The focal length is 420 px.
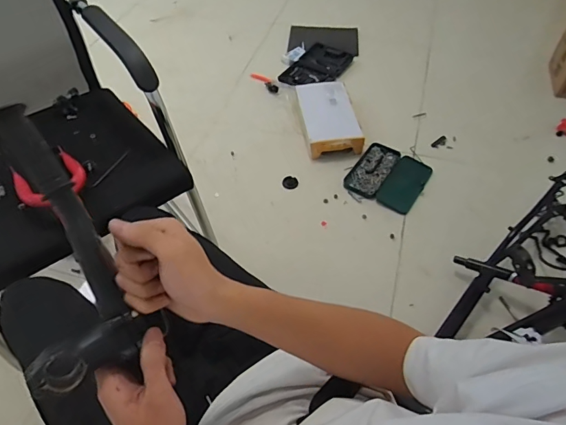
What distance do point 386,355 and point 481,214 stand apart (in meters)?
1.22

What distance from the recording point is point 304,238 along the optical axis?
132.1cm

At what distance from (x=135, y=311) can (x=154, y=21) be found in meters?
2.30

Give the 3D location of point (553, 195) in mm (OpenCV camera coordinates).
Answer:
(903, -56, 1393)

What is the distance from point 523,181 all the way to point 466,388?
4.690 feet

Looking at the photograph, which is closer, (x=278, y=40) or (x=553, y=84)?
(x=553, y=84)

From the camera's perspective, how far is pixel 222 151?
5.161 feet

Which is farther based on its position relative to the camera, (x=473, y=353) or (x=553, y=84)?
(x=553, y=84)

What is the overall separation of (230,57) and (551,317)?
1625 millimetres

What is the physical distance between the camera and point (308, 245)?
1.32 meters

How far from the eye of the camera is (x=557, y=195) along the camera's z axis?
53.57 inches

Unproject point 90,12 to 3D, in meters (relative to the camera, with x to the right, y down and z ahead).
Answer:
(-0.414, -0.430, 0.914)

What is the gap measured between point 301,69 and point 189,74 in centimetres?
49.6

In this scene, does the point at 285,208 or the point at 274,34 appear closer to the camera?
the point at 285,208

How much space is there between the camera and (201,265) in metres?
0.37

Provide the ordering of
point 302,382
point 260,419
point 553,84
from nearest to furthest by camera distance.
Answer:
1. point 260,419
2. point 302,382
3. point 553,84

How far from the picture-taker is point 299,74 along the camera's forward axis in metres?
1.88

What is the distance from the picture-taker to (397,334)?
17.14 inches

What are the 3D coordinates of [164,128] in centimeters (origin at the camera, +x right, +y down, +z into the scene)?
(-25.1, -17.9, 90.0)

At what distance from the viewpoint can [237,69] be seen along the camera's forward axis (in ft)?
6.21

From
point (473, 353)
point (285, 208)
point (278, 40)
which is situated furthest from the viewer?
point (278, 40)

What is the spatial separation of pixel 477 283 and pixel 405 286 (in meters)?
0.19

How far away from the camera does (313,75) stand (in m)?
1.86
